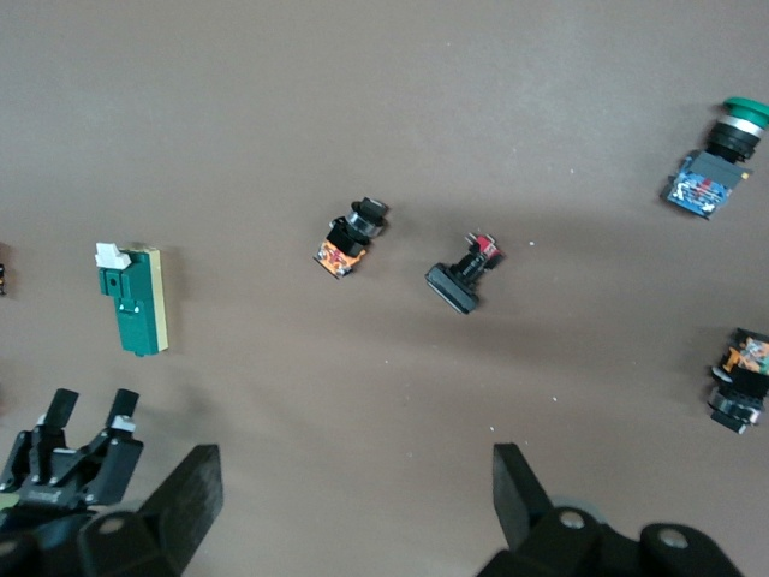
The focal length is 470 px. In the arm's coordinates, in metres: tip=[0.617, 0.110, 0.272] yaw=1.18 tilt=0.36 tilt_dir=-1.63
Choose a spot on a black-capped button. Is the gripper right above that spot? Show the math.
Black-capped button: at (460, 278)
Where the gripper would land: (474, 291)
Gap right in the picture ≈ -0.013 m
Gap up in the picture ≈ 0.012 m
Picture right, in the arm's axes = (cos(yaw), sin(yaw)) = (cos(1.18), sin(1.18)) = (0.381, 0.925)
Picture up, in the arm's axes = (-sin(yaw), cos(yaw)) = (-0.925, 0.381)
Move = gap right · picture right + gap up · picture up = -0.013 · (0.381, 0.925) + 0.012 · (-0.925, 0.381) = (-0.016, -0.007) m
New position = tip + move = (0.617, 0.110) + (-0.016, -0.007) = (0.601, 0.103) m
Distance to move = √((-0.016)² + (-0.007)²) = 0.017 m
Lined up (within 0.02 m)? 0.017 < 0.02, so yes
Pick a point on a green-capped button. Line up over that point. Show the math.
Green-capped button: at (714, 164)
Where the gripper would land: (474, 291)
Gap right in the picture ≈ 0.168 m
Gap up in the picture ≈ 0.105 m
Picture right, in the arm's axes = (cos(yaw), sin(yaw)) = (cos(1.18), sin(1.18)) = (0.381, 0.925)
Picture up, in the arm's axes = (-sin(yaw), cos(yaw)) = (-0.925, 0.381)
Move = gap right · picture right + gap up · picture up = 0.168 · (0.381, 0.925) + 0.105 · (-0.925, 0.381) = (-0.033, 0.195) m
New position = tip + move = (0.617, 0.110) + (-0.033, 0.195) = (0.584, 0.305) m
Distance to move = √((-0.033)² + 0.195²) = 0.198 m
Lined up to begin with (within 0.02 m)? 0.198 ≥ 0.02, so no
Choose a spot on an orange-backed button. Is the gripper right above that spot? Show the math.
Orange-backed button: at (349, 235)
Where the gripper would land: (474, 291)
Gap right in the picture ≈ -0.114 m
Gap up in the picture ≈ 0.048 m
Picture right, in the arm's axes = (cos(yaw), sin(yaw)) = (cos(1.18), sin(1.18)) = (0.381, 0.925)
Picture up, in the arm's axes = (-sin(yaw), cos(yaw)) = (-0.925, 0.381)
Move = gap right · picture right + gap up · picture up = -0.114 · (0.381, 0.925) + 0.048 · (-0.925, 0.381) = (-0.088, -0.087) m
New position = tip + move = (0.617, 0.110) + (-0.088, -0.087) = (0.529, 0.023) m
Distance to move = √((-0.088)² + (-0.087)²) = 0.124 m
Lined up (within 0.02 m)? 0.124 ≥ 0.02, so no
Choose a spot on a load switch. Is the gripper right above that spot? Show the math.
Load switch: at (136, 301)
Where the gripper would land: (474, 291)
Gap right in the picture ≈ -0.368 m
Gap up in the picture ≈ -0.029 m
Picture right, in the arm's axes = (cos(yaw), sin(yaw)) = (cos(1.18), sin(1.18)) = (0.381, 0.925)
Picture up, in the arm's axes = (-sin(yaw), cos(yaw)) = (-0.925, 0.381)
Move = gap right · picture right + gap up · picture up = -0.368 · (0.381, 0.925) + (-0.029) · (-0.925, 0.381) = (-0.113, -0.351) m
New position = tip + move = (0.617, 0.110) + (-0.113, -0.351) = (0.504, -0.241) m
Distance to move = √((-0.113)² + (-0.351)²) = 0.369 m
Lined up (within 0.02 m)? 0.369 ≥ 0.02, so no
